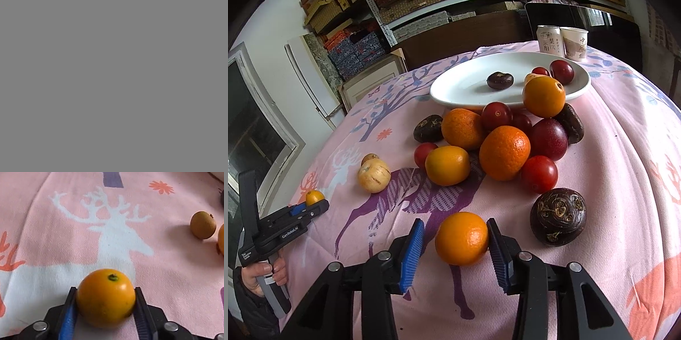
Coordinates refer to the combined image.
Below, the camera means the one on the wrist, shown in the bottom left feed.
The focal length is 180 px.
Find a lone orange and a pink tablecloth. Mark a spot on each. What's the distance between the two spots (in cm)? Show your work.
Lone orange: at (106, 302), depth ≈ 9.6 cm
Pink tablecloth: at (38, 209), depth ≈ 17.7 cm
Gap across the image ≈ 10.1 cm
Depth gap = 17.7 - 9.6 = 8.1 cm
Straight-line distance = √(gap across the image² + depth gap²) = √(10.1² + 8.1²) = 12.9 cm
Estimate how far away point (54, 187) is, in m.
0.204
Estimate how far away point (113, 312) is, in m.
0.096
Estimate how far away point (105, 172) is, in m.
0.233
